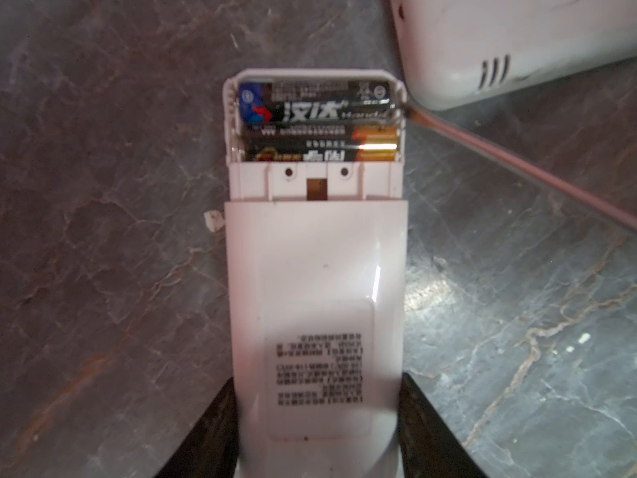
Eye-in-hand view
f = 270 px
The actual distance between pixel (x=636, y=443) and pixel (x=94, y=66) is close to 23 cm.
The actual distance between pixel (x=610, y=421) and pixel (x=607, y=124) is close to 10 cm.
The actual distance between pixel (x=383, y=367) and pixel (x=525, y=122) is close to 9 cm.
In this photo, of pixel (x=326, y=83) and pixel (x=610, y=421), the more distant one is pixel (x=610, y=421).
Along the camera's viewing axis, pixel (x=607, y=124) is 9 cm out.
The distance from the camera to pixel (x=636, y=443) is 10 cm.
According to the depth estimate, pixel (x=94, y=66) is 9 cm from the camera.
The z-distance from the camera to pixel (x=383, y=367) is 8 cm.
